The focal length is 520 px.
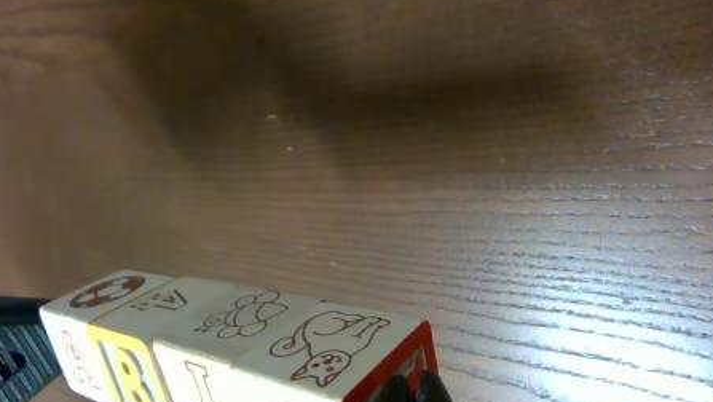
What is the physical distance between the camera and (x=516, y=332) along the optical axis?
19.3cm

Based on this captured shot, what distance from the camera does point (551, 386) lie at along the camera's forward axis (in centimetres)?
18.8

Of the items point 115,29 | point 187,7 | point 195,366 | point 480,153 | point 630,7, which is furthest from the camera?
point 115,29

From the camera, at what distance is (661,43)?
0.147m

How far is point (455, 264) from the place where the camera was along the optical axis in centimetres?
20.4

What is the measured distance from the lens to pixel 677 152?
14.9cm

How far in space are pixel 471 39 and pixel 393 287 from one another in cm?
10.8

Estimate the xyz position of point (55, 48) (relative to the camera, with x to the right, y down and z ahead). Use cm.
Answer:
(-19.7, -10.0, 36.1)

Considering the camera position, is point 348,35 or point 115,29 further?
point 115,29

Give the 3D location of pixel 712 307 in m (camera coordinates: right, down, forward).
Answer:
(0.111, 0.033, 0.150)

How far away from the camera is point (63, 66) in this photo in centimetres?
36.0

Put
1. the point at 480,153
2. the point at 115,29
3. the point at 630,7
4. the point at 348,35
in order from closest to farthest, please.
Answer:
the point at 630,7 < the point at 480,153 < the point at 348,35 < the point at 115,29

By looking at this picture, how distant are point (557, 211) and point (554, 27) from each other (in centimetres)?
6.1

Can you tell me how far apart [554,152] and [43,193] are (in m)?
0.392

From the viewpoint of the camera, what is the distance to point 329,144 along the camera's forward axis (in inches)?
9.13

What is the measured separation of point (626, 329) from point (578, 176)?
2.17 inches

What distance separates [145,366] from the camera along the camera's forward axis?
0.119 meters

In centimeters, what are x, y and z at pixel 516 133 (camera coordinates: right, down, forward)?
(5.6, -2.4, 17.9)

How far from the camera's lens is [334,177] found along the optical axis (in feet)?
0.767

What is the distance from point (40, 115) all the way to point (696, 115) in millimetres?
411

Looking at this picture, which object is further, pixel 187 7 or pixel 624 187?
pixel 187 7

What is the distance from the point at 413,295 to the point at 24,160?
357 mm

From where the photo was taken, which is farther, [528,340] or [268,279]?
[268,279]
